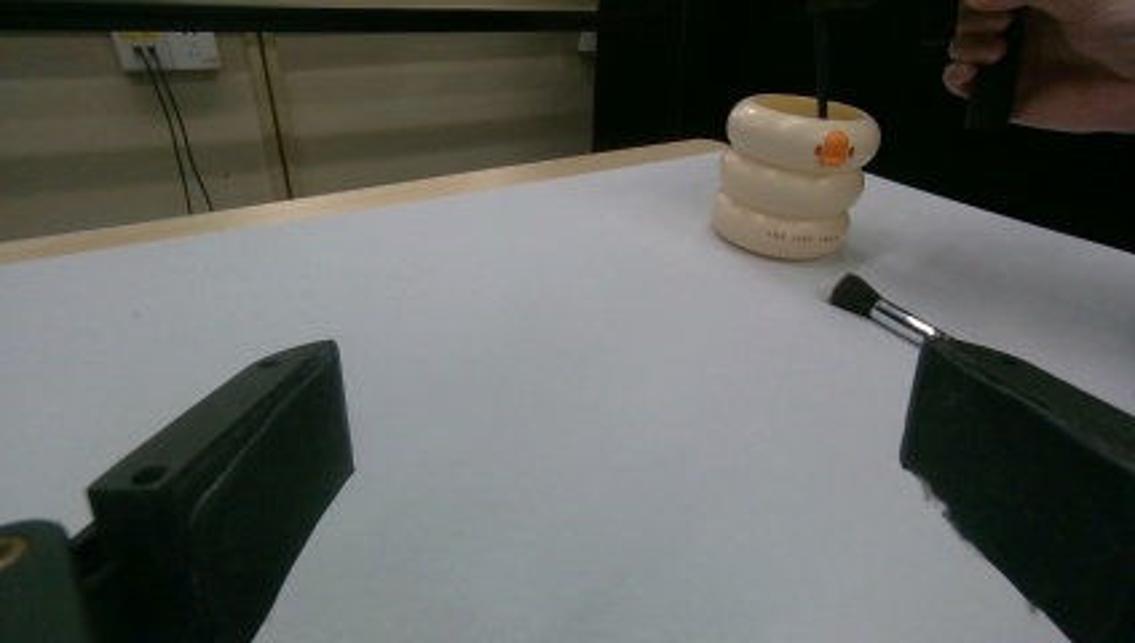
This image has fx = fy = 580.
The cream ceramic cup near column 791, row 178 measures 95 mm across.
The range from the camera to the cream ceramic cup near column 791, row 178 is 387 mm.
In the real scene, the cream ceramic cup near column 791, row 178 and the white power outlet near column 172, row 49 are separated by 1306 mm, point to point.
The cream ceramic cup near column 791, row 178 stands 98 mm high.
